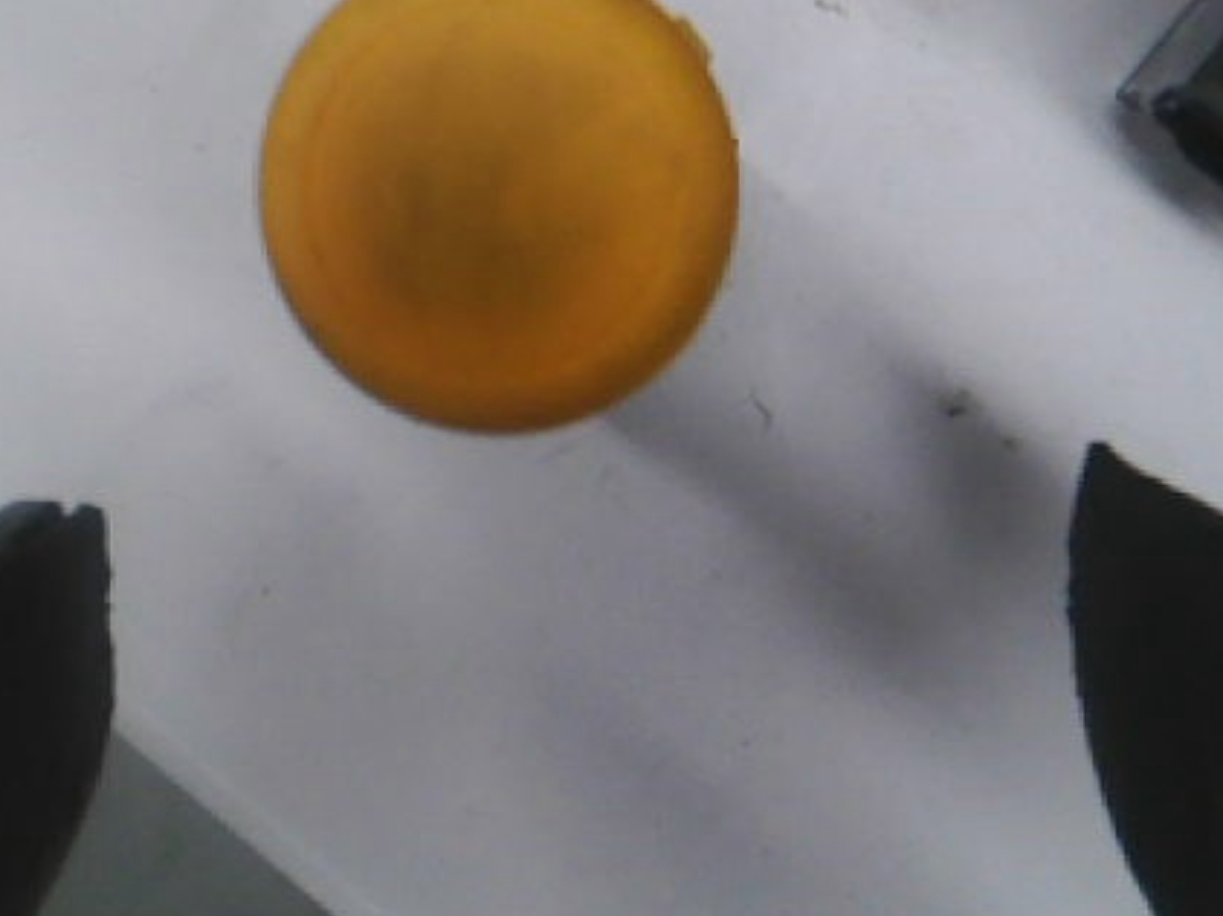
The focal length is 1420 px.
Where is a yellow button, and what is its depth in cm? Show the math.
Position in the image: (502, 157)
Edge pixels: (262, 188), (737, 188)
Size in the image = 737 - 262 = 475 px
Actual size: about 3.8 cm
Depth = focal length * actual size / size in the image = 1420 * 3.8 / 475 = 11.4 cm
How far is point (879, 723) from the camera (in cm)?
18.9
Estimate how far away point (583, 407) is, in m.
0.114
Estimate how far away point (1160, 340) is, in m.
0.185
